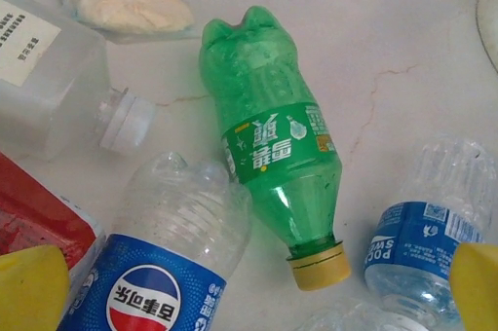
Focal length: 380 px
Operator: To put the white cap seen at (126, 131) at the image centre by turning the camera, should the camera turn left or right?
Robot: left
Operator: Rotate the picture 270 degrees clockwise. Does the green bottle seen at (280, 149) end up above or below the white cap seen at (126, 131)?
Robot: above
